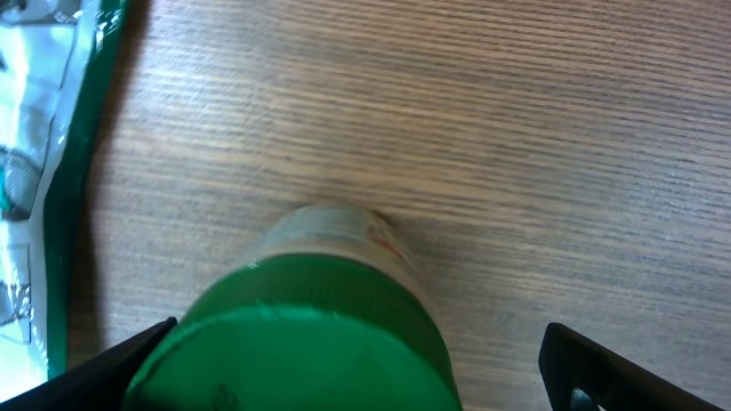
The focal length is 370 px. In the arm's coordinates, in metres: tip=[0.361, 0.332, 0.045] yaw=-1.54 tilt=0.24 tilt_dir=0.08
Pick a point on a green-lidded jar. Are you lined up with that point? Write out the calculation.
Green-lidded jar: at (308, 335)
Where the gripper would land: (363, 267)
Gap right in the picture: about -0.007 m
Gap up in the picture: about 0.019 m, after correcting for the viewing angle (in raw pixels, the point is below the landing spot)
Picture right, in the arm's axes = (cos(yaw), sin(yaw)) = (cos(-1.54), sin(-1.54)) = (0.031, -1.000)
Picture up, in the arm's axes = (-sin(yaw), cos(yaw)) = (1.000, 0.031)
Move = gap right * picture right + gap up * picture up = -0.007 * (0.031, -1.000) + 0.019 * (1.000, 0.031) = (0.019, 0.008) m
New position = tip + move = (0.361, 0.332) + (0.019, 0.008) = (0.380, 0.340) m
Length of the move = sqrt(0.019^2 + 0.008^2) = 0.021 m
Lined up (within 0.02 m)? 0.021 >= 0.02, so no
